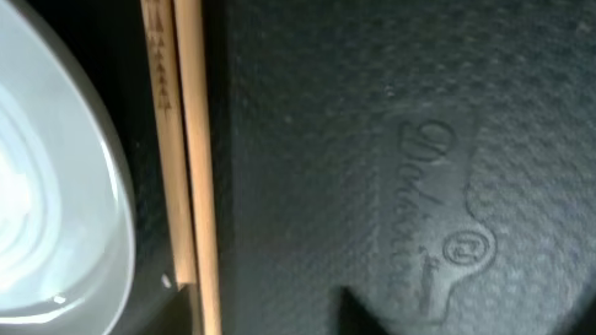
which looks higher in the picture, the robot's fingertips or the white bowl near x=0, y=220 the white bowl near x=0, y=220
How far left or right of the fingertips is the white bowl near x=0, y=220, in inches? 4.1 left
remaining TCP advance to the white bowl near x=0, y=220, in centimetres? 6.3
